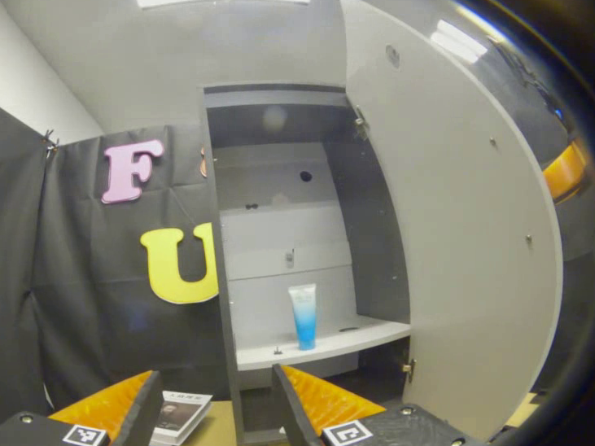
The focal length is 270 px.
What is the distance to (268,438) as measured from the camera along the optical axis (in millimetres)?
361

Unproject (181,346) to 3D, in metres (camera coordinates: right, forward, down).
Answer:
(-0.406, 0.796, 0.528)

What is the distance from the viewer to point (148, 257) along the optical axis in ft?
2.825

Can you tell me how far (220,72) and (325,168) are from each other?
192.4cm

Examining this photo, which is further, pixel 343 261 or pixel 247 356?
pixel 343 261

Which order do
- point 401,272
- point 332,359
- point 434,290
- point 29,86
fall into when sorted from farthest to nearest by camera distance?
point 29,86, point 332,359, point 401,272, point 434,290

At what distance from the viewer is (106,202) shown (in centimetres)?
88.5

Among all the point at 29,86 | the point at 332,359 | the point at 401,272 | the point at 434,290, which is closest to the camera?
the point at 434,290

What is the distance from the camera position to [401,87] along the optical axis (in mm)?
435

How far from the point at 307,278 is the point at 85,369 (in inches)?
38.58

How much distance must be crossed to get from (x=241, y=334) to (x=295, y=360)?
30.8 cm

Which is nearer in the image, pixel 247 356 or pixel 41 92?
pixel 247 356

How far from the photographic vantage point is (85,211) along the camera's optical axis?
837mm

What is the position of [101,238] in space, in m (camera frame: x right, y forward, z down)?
(-0.781, 0.828, 0.058)

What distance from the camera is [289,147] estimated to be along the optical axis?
896 mm

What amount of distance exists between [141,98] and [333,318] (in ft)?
8.910

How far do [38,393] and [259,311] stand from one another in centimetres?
99.1

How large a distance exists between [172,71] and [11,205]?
195.8 centimetres

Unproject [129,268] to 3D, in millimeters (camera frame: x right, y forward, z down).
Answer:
(-636, 831, 195)

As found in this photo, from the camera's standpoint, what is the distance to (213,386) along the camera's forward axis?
0.779m

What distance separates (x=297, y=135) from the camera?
0.825 m

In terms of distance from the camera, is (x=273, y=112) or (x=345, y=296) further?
(x=345, y=296)

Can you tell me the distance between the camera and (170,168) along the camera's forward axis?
1033 mm
